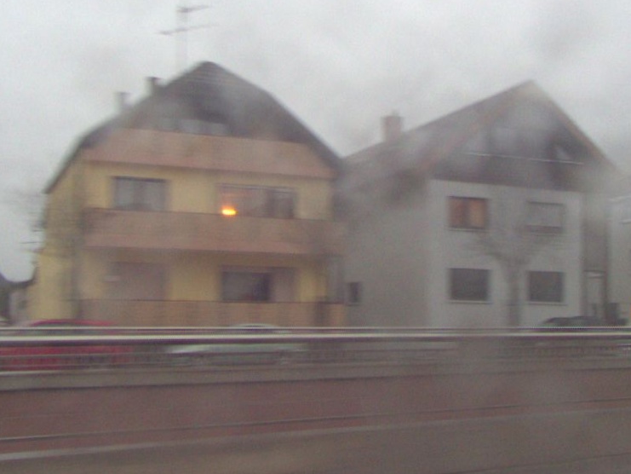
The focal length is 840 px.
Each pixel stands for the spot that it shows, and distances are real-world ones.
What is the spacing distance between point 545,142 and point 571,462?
30151 millimetres

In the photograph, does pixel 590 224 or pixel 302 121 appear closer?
pixel 302 121

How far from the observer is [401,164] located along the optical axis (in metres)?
32.7

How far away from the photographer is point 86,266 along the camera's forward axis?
27230mm

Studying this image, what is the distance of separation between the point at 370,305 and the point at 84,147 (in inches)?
575

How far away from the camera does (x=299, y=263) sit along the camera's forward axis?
99.7 ft

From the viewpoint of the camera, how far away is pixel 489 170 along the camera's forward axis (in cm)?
3406

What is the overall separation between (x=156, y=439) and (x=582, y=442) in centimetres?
843

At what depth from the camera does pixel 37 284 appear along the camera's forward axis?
139 ft

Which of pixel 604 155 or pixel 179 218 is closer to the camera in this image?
pixel 179 218

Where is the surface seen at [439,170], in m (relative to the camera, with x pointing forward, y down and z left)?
(33.03, -2.45, -4.75)

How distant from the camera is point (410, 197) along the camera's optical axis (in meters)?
33.7

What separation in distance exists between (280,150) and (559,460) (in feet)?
78.5

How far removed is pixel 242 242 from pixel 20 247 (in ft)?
40.3

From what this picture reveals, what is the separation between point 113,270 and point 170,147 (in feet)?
14.5

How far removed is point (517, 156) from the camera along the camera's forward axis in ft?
114

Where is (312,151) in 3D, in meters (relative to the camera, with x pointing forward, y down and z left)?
(30.54, -2.95, 0.18)

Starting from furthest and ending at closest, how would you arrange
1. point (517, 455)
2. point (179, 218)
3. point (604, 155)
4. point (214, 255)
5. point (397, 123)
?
1. point (397, 123)
2. point (604, 155)
3. point (214, 255)
4. point (179, 218)
5. point (517, 455)

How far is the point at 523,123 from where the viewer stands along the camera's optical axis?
3499 cm

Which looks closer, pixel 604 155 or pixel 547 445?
pixel 547 445

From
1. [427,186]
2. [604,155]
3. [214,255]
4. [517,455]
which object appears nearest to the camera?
[517,455]

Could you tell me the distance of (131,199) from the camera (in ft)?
93.4

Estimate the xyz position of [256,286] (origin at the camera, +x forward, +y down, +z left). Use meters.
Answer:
(30.15, 1.74, 2.16)
